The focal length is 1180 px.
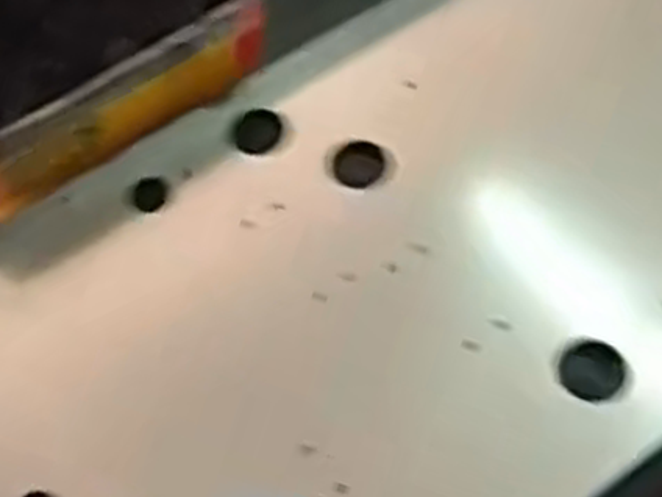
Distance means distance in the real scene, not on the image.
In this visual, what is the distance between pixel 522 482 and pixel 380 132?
270 millimetres

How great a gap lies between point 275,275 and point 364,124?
144 mm

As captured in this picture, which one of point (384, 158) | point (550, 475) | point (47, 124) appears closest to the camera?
point (550, 475)

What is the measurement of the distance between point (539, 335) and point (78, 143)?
32.3cm

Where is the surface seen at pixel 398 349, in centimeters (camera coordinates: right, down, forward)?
(4.0, 6.1, 71.5)

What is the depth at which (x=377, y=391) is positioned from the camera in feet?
2.290

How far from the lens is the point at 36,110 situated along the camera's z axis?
0.739 meters

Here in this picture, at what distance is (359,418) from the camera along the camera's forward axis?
27.05 inches

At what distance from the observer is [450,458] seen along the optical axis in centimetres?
67.5

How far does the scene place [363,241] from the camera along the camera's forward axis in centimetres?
76.1

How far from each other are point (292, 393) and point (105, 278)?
14.3 centimetres

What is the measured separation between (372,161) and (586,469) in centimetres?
25.2

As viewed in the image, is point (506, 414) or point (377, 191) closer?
point (506, 414)

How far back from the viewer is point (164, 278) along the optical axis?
73.6 cm

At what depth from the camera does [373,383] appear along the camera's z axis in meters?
0.701

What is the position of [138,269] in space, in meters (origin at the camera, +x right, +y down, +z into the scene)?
(-0.122, 0.013, 0.739)

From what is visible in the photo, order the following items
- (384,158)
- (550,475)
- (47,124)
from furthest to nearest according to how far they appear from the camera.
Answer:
(384,158) → (47,124) → (550,475)

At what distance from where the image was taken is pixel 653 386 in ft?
2.279

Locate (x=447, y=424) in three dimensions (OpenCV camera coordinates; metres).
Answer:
(0.066, 0.101, 0.687)

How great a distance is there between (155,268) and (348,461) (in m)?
0.177

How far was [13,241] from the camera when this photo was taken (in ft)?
2.425
